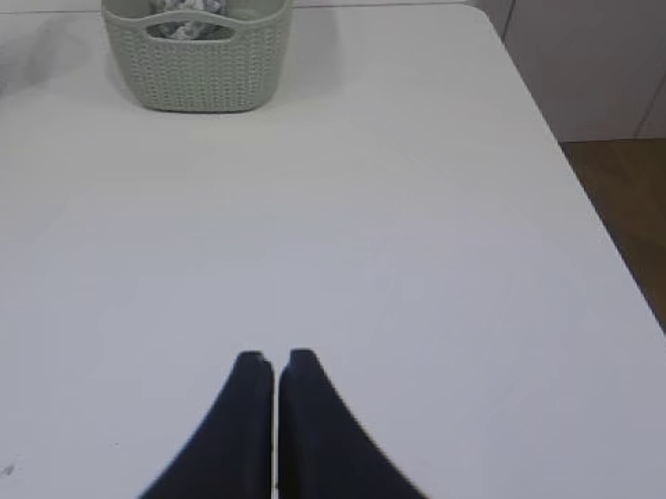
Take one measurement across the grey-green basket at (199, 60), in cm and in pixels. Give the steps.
Real span: about 14.5 cm
Opposite edges: (103, 17), (291, 17)
Span in pixels = 291 - 103 = 188 px
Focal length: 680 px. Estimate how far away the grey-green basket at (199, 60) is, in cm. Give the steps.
Depth = focal length * real span / span in pixels = 680 * 14.5 / 188 = 52.4 cm
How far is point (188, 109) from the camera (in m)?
0.58
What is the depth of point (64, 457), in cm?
36.6
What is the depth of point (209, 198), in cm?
50.9
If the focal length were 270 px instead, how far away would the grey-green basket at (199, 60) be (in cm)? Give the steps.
Depth = focal length * real span / span in pixels = 270 * 14.5 / 188 = 20.8 cm
